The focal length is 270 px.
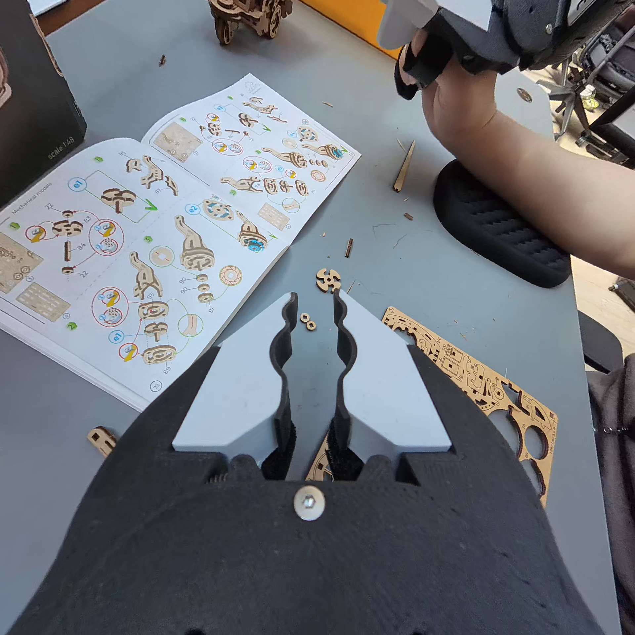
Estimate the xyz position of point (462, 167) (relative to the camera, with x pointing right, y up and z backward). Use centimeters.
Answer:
(17.4, 18.0, -32.1)

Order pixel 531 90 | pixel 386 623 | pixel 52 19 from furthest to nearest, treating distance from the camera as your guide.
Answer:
1. pixel 531 90
2. pixel 52 19
3. pixel 386 623

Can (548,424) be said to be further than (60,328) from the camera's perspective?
Yes

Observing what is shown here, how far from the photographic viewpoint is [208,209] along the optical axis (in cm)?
19.4

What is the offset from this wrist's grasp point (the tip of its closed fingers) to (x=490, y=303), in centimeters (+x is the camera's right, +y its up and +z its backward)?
(17.8, 0.0, -12.0)

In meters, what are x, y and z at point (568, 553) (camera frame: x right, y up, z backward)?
(0.193, -0.182, -0.205)

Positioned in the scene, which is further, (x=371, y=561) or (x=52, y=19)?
(x=52, y=19)

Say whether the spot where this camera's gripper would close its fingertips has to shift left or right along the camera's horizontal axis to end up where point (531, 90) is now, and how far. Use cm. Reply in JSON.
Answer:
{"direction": "right", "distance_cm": 39.6}

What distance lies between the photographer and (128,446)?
0.064 m

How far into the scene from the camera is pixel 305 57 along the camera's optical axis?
0.316 m

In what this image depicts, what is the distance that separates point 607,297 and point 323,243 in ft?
7.540

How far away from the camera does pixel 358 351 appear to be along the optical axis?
0.092m

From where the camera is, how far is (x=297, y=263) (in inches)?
8.63

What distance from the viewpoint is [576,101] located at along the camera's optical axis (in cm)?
215.4

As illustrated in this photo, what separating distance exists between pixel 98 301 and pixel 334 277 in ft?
0.529

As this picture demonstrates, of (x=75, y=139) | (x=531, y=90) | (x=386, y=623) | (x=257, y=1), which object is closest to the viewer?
(x=386, y=623)

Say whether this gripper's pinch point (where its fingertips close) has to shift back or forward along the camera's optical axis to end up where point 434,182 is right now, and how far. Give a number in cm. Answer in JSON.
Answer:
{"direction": "forward", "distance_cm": 15.9}

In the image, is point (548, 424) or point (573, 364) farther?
point (573, 364)

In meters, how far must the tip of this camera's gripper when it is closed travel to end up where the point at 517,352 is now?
0.229

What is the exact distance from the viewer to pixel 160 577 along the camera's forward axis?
0.042 m

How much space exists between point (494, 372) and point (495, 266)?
0.130 metres

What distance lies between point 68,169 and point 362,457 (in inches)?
9.35

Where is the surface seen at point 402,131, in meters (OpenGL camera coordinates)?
(0.104, 0.228, -0.326)

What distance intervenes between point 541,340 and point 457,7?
28.3 centimetres

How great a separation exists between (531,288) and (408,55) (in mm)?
259

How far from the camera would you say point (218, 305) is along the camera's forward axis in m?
0.177

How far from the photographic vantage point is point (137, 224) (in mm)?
174
